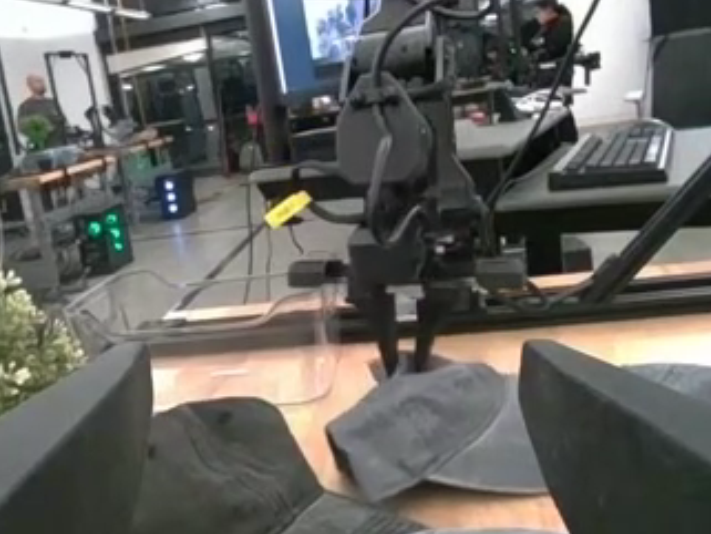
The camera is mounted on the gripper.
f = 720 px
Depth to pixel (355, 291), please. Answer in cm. 56.3
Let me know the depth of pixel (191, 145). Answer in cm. 491.2
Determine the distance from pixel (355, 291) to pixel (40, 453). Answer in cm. 49.6
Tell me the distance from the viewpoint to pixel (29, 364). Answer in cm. 39.1
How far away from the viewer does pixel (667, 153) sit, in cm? 114.0
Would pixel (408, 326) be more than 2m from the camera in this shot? no
